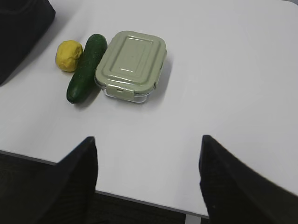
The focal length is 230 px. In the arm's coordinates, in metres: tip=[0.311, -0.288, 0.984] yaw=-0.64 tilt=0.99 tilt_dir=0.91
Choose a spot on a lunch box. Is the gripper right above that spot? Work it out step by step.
Lunch box: at (131, 63)
Going straight down, the gripper lands at: (139, 211)
Offset right in the image ≈ -0.017 m
Offset up in the image ≈ 0.222 m
Image right, in the arm's axes = (cos(yaw), sin(yaw)) = (cos(-0.64), sin(-0.64)) = (0.802, -0.597)
Image up, in the arm's axes = (-sin(yaw), cos(yaw)) = (0.597, 0.802)
Move = offset right * image right + offset up * image up = -0.017 * (0.802, -0.597) + 0.222 * (0.597, 0.802) = (0.119, 0.188) m
Target = tip + move = (0.311, -0.288) + (0.119, 0.188) = (0.430, -0.100) m
Length of the move = sqrt(0.119^2 + 0.188^2) = 0.222 m
Lined up (within 0.02 m)? 0.222 >= 0.02, so no
